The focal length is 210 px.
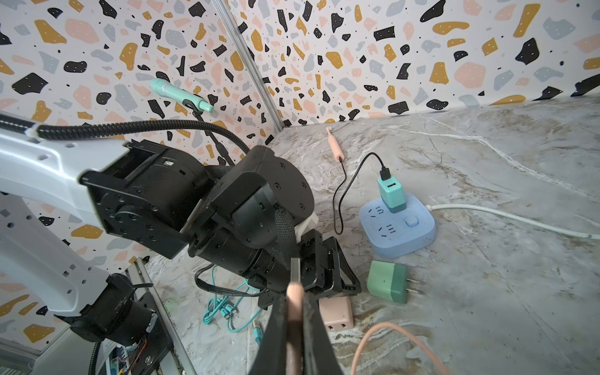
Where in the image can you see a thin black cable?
[343, 194]

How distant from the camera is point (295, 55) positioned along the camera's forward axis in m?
0.728

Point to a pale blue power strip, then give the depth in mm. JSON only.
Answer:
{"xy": [398, 227], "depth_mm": 320}

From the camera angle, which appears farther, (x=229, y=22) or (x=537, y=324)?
(x=229, y=22)

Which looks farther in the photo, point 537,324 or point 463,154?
point 463,154

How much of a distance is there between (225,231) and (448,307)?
0.887ft

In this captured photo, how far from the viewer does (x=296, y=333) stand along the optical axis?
7.9 centimetres

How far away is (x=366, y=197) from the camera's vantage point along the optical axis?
43.5 centimetres

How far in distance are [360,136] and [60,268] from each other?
0.666 meters

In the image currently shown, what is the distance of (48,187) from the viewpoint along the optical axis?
0.158m

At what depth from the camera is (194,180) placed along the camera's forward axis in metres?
0.192

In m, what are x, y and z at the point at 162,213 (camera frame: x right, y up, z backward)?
(-0.100, -0.019, -0.158)

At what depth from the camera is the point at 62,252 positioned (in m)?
0.309

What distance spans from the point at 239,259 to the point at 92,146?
15.0cm

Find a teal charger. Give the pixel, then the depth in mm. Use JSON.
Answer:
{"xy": [391, 191], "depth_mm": 316}

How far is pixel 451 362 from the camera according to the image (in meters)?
0.217

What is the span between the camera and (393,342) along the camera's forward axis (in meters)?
0.249

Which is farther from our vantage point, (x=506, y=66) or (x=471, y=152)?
(x=506, y=66)

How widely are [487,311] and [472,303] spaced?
0.013 meters

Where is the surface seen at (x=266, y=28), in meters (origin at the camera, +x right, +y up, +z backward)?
(-0.100, 0.508, -0.727)

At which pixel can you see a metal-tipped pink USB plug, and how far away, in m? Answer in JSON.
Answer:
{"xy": [294, 269], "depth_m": 0.108}
